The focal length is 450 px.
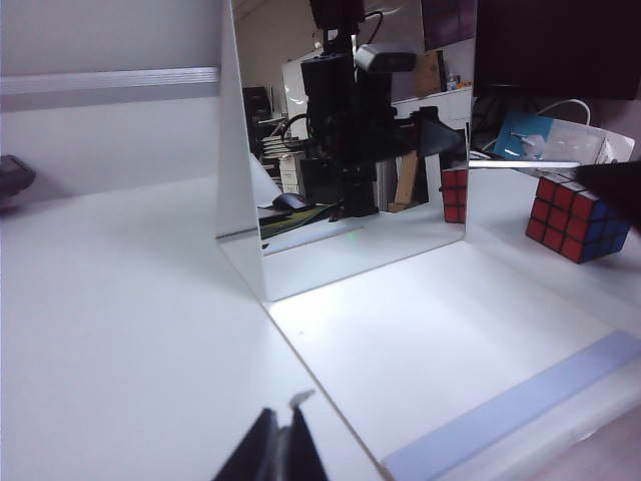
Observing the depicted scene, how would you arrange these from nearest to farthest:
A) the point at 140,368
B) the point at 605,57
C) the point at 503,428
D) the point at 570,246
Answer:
1. the point at 503,428
2. the point at 140,368
3. the point at 570,246
4. the point at 605,57

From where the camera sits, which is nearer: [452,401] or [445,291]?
[452,401]

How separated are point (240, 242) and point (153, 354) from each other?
0.469 ft

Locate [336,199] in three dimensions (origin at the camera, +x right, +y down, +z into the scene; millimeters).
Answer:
(7, -42, 454)

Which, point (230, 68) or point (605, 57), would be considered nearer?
point (230, 68)

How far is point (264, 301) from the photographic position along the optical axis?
0.322m

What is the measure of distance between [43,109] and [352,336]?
44.5cm

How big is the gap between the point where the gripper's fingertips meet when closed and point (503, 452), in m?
0.162

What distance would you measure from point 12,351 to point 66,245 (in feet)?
0.451

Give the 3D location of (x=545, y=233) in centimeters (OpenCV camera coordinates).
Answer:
(18.7, -0.7, 39.6)

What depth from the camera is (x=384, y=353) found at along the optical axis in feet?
0.899

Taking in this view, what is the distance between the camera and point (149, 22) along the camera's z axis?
53.8 cm

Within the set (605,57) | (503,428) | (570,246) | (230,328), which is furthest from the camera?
(605,57)

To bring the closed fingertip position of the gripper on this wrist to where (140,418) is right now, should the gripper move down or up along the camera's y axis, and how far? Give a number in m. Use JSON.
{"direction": "down", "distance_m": 0.051}

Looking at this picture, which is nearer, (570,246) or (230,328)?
(230,328)

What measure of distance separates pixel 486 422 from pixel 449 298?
10.9cm

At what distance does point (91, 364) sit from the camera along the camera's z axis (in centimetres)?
26.2

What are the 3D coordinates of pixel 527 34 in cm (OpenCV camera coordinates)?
(24.6, -25.7, 56.6)

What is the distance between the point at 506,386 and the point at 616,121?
1.962 feet

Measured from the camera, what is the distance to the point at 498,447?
217 mm

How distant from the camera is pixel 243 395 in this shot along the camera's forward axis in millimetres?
245

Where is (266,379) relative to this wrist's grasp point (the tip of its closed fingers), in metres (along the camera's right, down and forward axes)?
(-0.025, 0.039, 0.160)

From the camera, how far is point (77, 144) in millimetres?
532

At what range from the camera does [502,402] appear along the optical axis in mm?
241

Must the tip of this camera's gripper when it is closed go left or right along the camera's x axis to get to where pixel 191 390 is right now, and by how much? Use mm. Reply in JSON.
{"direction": "left", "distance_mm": 65}

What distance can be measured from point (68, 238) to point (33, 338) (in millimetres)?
139

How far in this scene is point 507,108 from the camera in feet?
2.257
